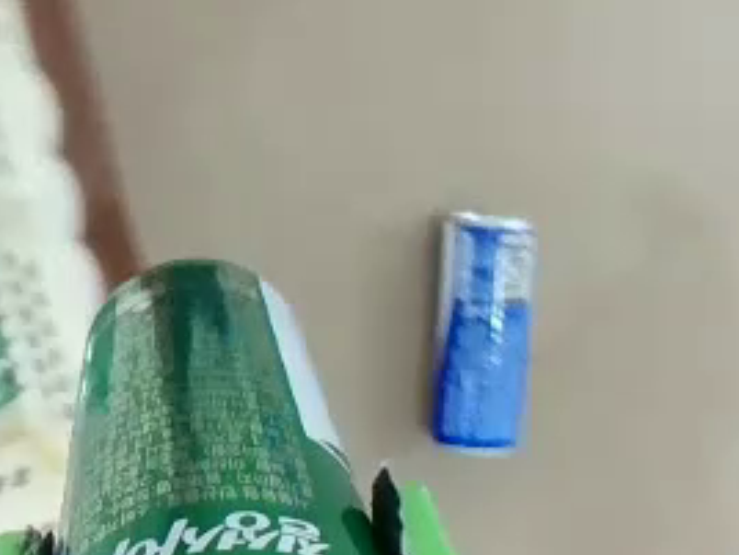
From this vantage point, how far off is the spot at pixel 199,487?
approximately 13.2cm

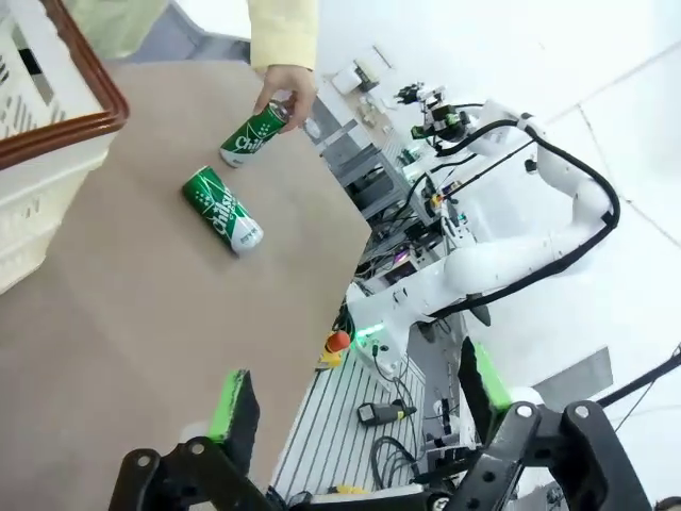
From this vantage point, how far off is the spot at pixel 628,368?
approximately 239.4cm

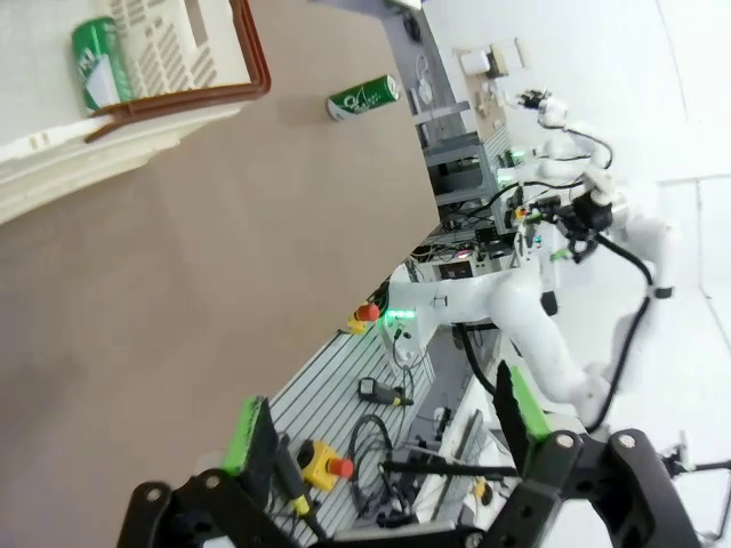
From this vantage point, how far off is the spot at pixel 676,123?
approximately 306.2cm

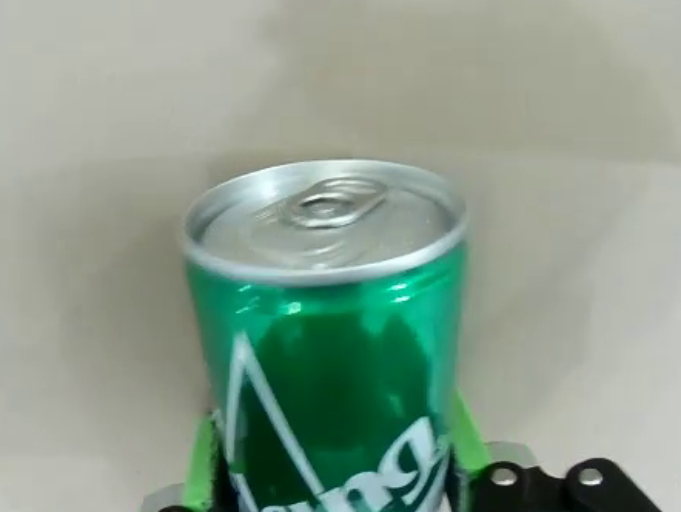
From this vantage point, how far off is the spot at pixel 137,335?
approximately 13.9cm

